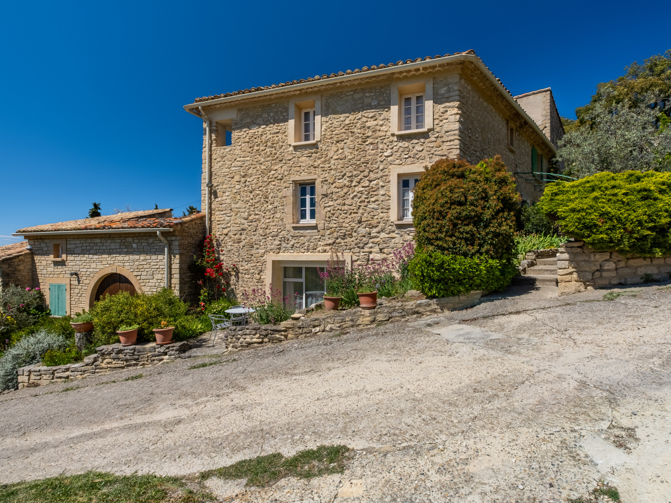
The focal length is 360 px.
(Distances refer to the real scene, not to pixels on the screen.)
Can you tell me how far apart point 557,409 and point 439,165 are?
5712 millimetres

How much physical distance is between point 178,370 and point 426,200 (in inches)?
247

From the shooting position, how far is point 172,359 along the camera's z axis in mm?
8492

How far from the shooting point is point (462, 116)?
9664mm

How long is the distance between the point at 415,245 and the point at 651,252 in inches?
193

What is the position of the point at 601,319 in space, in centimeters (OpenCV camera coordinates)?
(429, 109, 576)

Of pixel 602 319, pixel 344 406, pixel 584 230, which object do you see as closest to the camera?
pixel 344 406

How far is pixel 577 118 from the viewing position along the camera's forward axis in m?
21.7

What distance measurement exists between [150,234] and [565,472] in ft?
41.3

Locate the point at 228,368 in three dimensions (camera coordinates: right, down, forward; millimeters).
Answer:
(-1994, 2182, 6880)

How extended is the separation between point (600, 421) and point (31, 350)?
12.4 metres

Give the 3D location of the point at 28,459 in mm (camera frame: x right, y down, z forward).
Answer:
(-3869, 2625, 4714)

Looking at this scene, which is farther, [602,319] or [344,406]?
[602,319]

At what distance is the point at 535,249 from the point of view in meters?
10.2

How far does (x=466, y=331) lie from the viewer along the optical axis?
6.20 m

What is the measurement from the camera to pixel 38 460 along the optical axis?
4594 mm

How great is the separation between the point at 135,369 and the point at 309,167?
710 centimetres

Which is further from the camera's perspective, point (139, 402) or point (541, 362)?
point (139, 402)

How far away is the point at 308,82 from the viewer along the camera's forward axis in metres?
10.8

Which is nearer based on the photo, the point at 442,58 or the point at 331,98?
the point at 442,58

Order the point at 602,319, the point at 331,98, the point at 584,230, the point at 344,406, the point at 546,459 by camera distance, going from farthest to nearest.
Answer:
the point at 331,98 > the point at 584,230 > the point at 602,319 > the point at 344,406 > the point at 546,459

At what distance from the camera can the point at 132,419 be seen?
528 centimetres

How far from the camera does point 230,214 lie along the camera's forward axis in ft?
41.2
